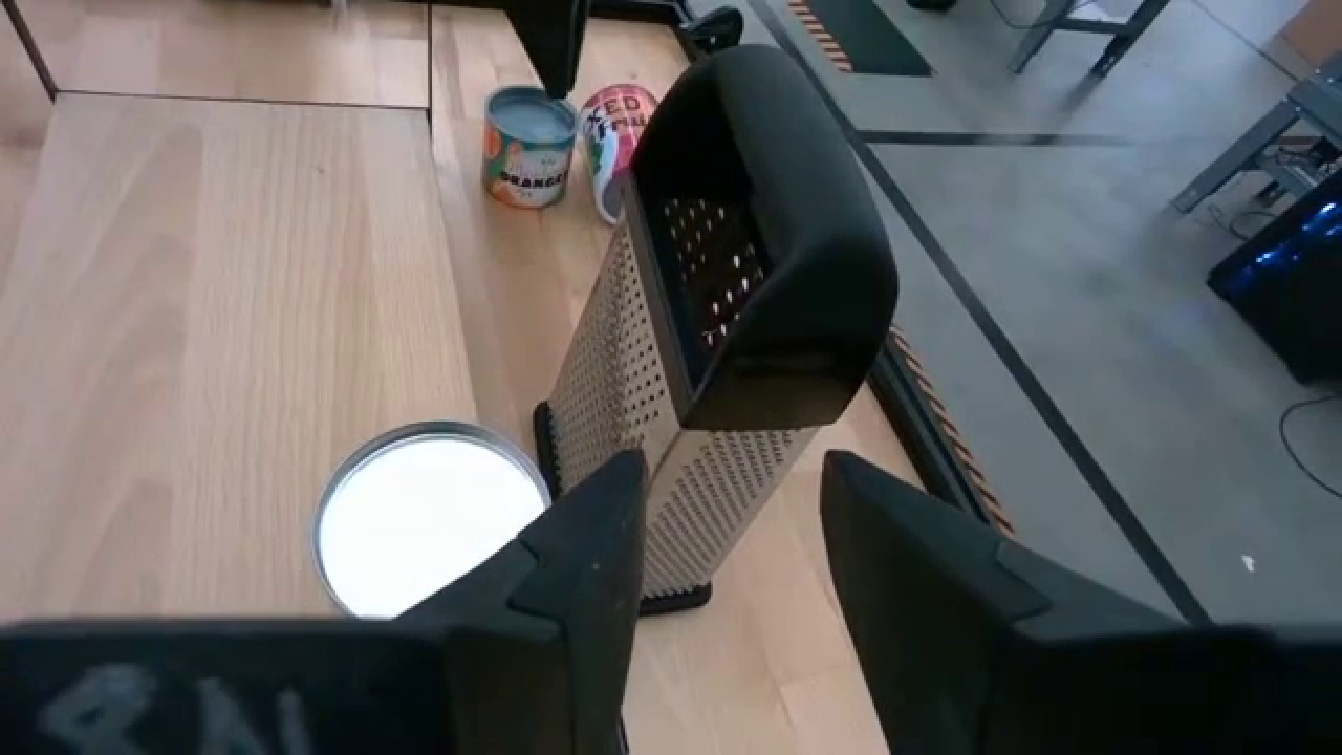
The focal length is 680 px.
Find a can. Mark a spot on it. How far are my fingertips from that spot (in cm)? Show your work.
Where the fingertips would meet: at (733, 493), depth: about 10.9 cm
Can: at (529, 118), depth: about 45.5 cm
Ahead = object depth - fingertip depth = 45.5 - 10.9 = 34.6 cm
Right of the fingertips: about -10.3 cm
Down from the fingertips: about -19.2 cm
Distance = sqrt(ahead^2 + right^2 + down^2) = sqrt(34.6^2 + (-10.3)^2 + (-19.2)^2) = 40.9 cm
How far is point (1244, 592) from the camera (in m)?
1.583
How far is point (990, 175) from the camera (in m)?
2.333
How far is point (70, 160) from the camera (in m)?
0.354
